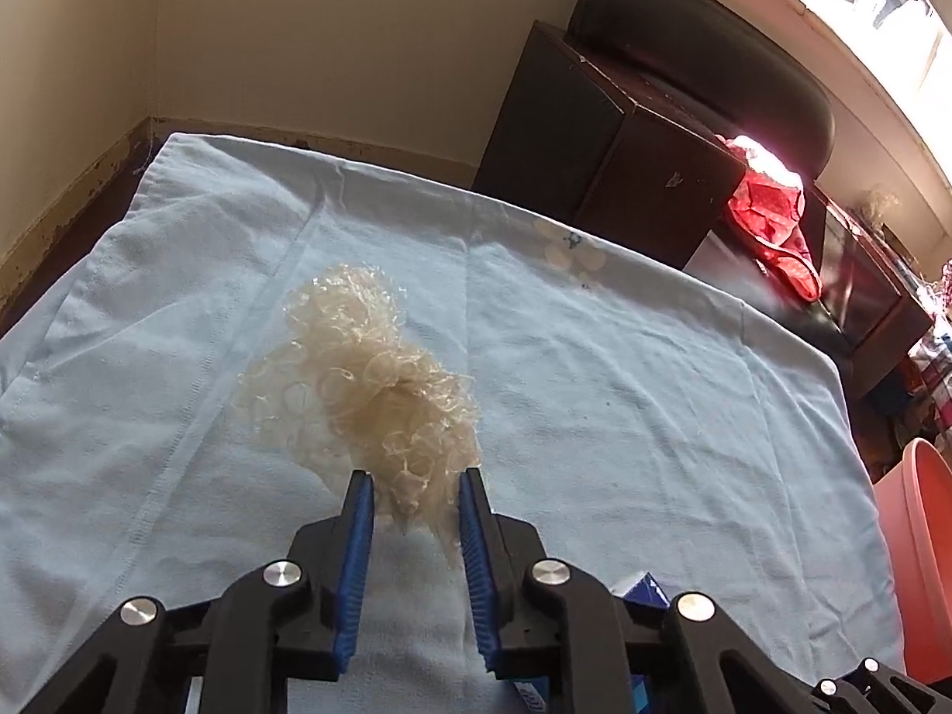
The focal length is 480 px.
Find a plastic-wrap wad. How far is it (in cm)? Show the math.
Location: (368, 382)
Opposite edges: (287, 340), (480, 457)
Size in pixels = √((480 − 287)² + (457 − 340)²) = 226 px
Physical size ≈ 6.5 cm
Depth = focal length × physical size ÷ size in pixels = 480 × 6.5 ÷ 226 = 13.8 cm
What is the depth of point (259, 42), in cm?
94.0
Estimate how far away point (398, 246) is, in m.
0.25
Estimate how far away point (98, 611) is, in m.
0.10
